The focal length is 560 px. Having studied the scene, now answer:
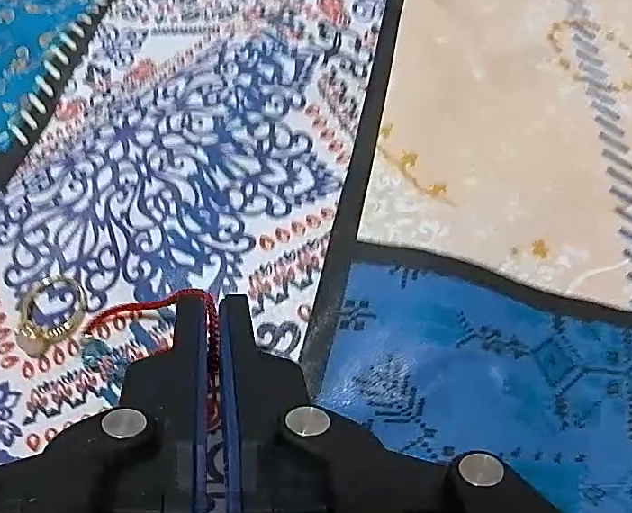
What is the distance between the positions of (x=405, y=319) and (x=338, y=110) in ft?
0.27

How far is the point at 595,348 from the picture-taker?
0.15 m

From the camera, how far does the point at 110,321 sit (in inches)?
5.68

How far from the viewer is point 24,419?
0.13 m

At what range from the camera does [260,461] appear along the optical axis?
0.255 feet

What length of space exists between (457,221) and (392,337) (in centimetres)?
4.6

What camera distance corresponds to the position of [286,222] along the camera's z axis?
16.2 centimetres

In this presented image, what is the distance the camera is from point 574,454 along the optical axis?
12.4cm

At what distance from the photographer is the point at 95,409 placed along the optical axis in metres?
0.13

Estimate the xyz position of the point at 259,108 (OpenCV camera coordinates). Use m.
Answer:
(-0.018, -0.049, 0.180)

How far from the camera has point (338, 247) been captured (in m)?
0.16

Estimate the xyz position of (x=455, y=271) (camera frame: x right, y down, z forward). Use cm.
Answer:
(3.9, 0.5, 15.3)

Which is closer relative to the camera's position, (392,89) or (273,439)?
(273,439)

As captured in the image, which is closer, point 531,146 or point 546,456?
point 546,456

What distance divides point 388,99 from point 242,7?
0.365ft

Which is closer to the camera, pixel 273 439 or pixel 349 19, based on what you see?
pixel 273 439

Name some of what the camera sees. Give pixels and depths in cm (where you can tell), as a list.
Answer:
- patchwork bedspread [534,139]: 20.0 cm
- red cord bracelet [194,292]

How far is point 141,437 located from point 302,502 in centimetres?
2.5
